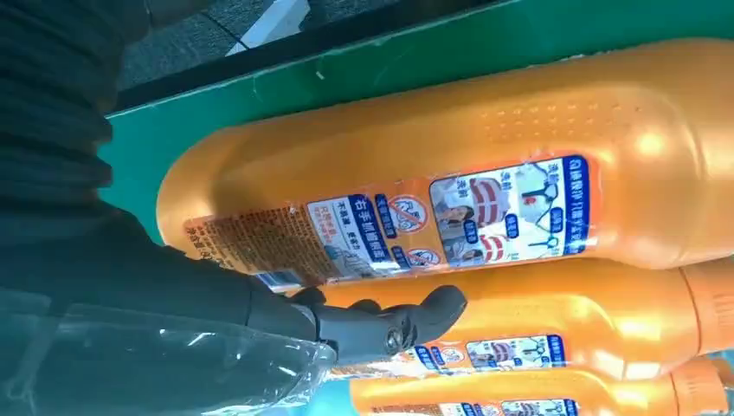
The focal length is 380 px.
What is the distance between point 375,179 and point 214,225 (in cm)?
8.6

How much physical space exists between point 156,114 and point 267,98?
0.232ft

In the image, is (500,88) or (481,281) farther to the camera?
(481,281)

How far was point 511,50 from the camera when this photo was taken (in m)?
0.154

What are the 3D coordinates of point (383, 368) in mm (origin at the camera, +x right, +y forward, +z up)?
(11, 240, -102)

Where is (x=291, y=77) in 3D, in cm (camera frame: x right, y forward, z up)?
(-3.6, 17.9, 6.4)

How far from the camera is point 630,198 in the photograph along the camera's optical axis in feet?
0.422

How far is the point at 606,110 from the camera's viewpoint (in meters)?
0.123

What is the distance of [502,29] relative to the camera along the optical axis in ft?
0.489

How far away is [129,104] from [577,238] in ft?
0.788

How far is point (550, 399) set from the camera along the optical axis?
0.266 m

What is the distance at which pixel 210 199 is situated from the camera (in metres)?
0.177

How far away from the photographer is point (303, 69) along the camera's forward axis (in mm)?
176

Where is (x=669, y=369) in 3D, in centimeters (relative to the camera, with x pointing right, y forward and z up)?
(15.9, 19.4, -8.3)

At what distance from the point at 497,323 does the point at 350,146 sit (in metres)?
0.127

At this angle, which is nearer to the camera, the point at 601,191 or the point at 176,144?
the point at 601,191

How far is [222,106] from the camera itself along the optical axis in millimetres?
197

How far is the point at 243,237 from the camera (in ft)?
0.596

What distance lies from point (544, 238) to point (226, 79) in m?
0.166

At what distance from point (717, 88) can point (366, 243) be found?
131mm

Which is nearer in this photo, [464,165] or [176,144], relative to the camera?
[464,165]
